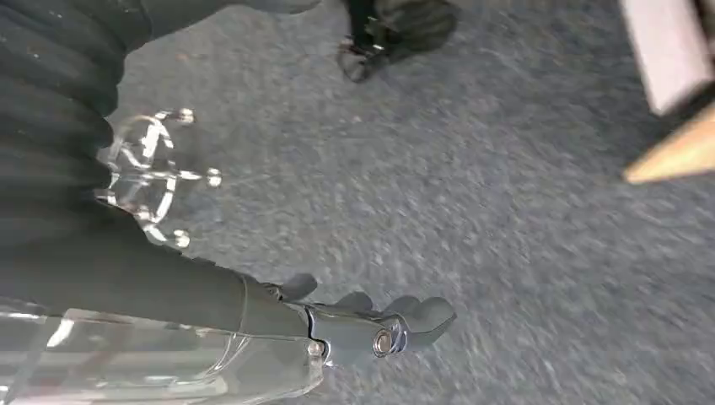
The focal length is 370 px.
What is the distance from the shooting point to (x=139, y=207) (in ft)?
4.797
